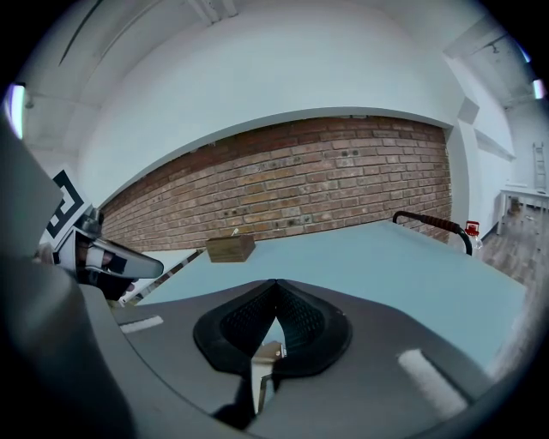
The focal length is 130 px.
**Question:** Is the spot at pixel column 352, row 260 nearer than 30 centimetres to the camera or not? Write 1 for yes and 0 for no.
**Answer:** 0

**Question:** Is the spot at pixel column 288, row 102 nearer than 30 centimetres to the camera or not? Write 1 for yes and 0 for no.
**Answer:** 0

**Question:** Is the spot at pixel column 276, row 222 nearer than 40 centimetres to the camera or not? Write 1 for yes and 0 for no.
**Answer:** 0

